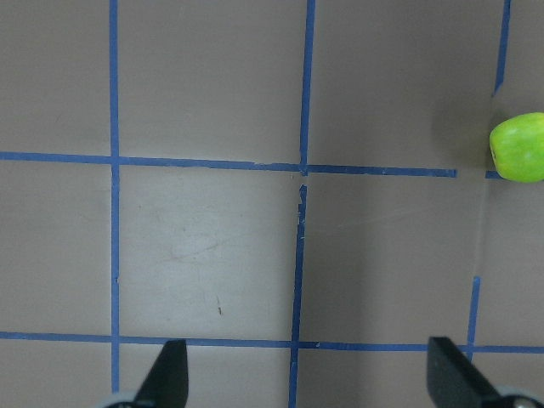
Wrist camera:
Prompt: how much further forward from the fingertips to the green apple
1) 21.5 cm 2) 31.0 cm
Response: 2

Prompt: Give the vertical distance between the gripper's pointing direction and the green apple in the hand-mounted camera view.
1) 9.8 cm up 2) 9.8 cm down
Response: 1

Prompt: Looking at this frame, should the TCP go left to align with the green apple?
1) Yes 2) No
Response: 2

